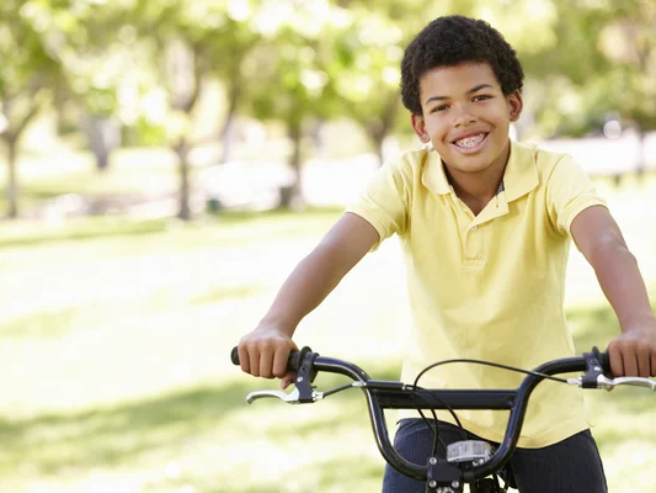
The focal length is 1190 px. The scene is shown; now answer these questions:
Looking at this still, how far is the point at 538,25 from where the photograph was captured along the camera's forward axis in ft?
114

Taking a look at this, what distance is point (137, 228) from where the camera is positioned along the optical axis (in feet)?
102

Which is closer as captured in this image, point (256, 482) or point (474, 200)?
point (474, 200)

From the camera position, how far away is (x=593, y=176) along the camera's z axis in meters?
34.8

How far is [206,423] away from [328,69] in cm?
278

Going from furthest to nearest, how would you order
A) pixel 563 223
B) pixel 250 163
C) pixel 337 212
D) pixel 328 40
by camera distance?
pixel 250 163
pixel 337 212
pixel 328 40
pixel 563 223

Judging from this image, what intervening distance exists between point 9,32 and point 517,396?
15250mm

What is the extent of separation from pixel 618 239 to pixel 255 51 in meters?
30.6

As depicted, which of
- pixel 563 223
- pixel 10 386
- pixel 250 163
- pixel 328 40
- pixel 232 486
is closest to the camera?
pixel 563 223

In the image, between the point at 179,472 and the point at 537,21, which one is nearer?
the point at 179,472

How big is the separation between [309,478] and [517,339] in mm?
3862

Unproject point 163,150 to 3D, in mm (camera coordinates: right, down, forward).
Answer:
(-8604, -4976, 61925)

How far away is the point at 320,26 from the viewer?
27.7ft

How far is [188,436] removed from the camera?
8.50m

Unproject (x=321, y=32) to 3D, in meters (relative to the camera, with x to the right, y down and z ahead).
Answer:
(-0.04, -1.51, 8.39)

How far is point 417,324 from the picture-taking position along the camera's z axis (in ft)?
11.1

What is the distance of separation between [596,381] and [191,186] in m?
33.6

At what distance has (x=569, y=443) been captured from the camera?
3.23 metres

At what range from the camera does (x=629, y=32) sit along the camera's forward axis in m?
34.5

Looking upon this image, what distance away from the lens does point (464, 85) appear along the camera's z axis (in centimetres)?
311

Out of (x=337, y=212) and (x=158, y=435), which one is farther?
(x=337, y=212)

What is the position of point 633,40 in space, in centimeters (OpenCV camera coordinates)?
(911, -616, 3562)

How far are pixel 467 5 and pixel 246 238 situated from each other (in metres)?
9.08
